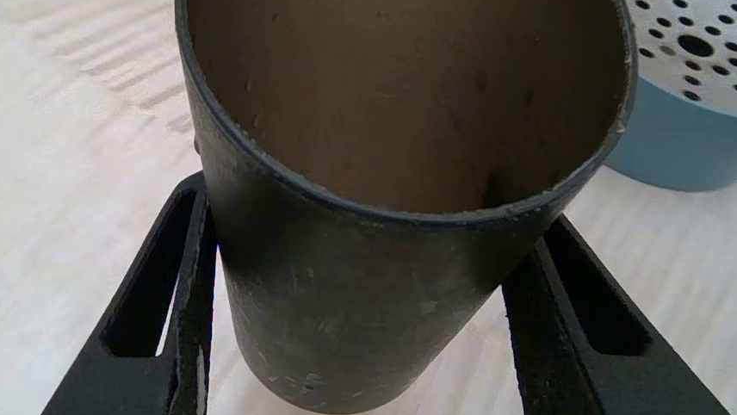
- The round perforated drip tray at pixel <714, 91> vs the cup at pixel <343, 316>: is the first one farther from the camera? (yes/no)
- Yes
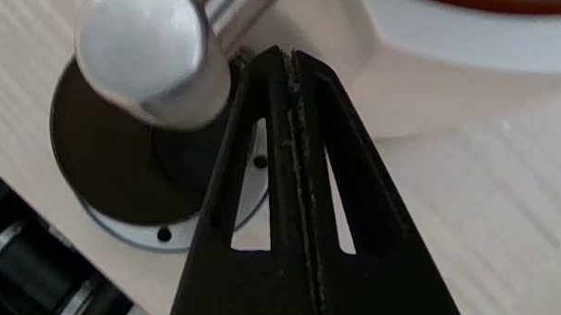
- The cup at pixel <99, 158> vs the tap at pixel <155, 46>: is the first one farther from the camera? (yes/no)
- Yes
